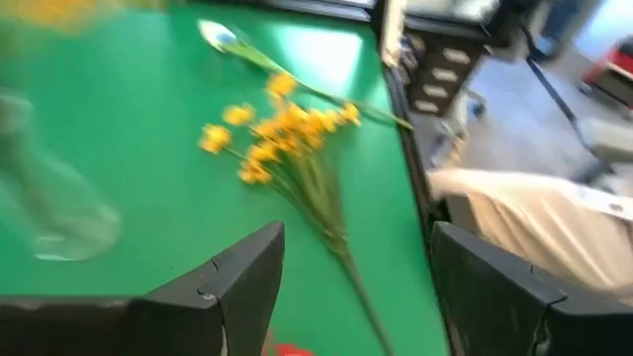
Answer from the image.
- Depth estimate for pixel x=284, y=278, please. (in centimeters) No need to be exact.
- Depth: 30 centimeters.
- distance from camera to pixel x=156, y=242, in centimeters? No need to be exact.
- I'd say 30 centimeters.
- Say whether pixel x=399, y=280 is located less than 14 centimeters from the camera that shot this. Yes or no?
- no
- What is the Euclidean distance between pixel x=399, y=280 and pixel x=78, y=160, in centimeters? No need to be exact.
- Best guess: 35 centimeters.
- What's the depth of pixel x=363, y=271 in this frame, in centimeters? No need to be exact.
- 32 centimeters or so.
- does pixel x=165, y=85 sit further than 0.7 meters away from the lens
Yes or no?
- no
